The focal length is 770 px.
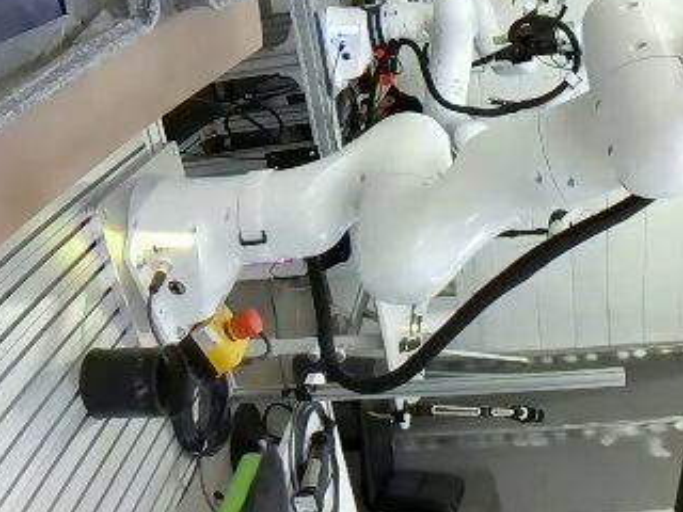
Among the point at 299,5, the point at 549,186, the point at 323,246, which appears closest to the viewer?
the point at 549,186

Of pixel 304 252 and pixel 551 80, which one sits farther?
pixel 551 80

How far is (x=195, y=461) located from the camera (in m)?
1.084

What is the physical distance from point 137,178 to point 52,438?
13.85 inches

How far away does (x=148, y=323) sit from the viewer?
961mm

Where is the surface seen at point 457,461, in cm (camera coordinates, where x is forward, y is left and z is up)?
(344.6, -52.2, -94.6)

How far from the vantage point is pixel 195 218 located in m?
0.920

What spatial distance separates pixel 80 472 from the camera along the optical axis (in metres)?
0.811

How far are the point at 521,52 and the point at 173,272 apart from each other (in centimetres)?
136.6

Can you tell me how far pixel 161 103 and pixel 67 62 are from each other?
27.7 cm

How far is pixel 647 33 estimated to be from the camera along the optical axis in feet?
2.074

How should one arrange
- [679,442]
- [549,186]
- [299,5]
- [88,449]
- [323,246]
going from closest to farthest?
[549,186], [88,449], [323,246], [299,5], [679,442]

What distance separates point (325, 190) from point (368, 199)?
2.14 inches

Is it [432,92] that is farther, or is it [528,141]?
[432,92]

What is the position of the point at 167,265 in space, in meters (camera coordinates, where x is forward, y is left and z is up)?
(0.937, 0.214, -0.011)

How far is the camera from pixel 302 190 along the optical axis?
905mm

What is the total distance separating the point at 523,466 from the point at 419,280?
9.091 feet

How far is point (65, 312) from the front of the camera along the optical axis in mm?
818

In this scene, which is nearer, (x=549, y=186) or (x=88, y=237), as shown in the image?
(x=549, y=186)

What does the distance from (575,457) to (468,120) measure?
205.5 cm

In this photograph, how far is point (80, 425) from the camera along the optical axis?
823 millimetres

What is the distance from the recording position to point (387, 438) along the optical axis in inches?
116.36

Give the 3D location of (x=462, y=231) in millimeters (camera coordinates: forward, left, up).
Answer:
(828, -129, 27)
